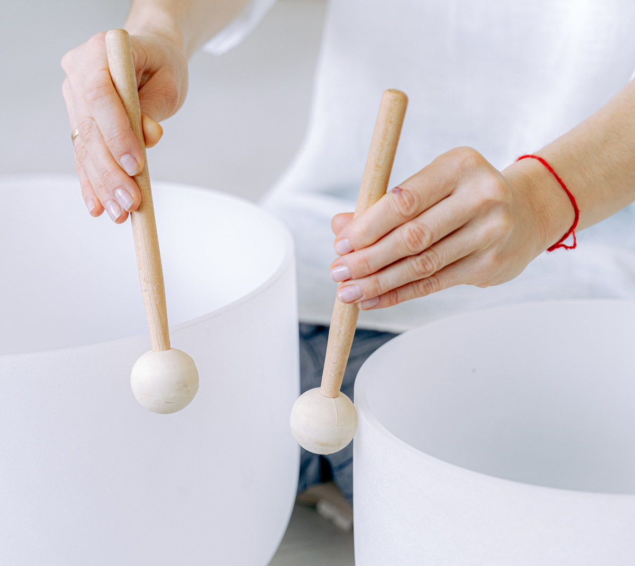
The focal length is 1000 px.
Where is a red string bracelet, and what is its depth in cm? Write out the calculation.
Pixel: (572, 202)
Endpoints: (542, 157), (573, 249)
Apparent size = √((573 − 542)² + (249 − 157)²) = 97 px
Real size ≈ 5.9 cm
Distance = focal length × real size / apparent size = 1000 × 5.9 / 97 = 60.8 cm
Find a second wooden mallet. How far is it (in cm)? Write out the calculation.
Pixel: (328, 402)
Endpoints: (315, 453), (394, 90)
Apparent size = √((394 − 315)² + (453 − 90)²) = 371 px
Real size ≈ 20.4 cm
Distance = focal length × real size / apparent size = 1000 × 20.4 / 371 = 55.0 cm
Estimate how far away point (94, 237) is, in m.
0.865
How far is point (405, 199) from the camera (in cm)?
51.4
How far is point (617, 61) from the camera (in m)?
0.885
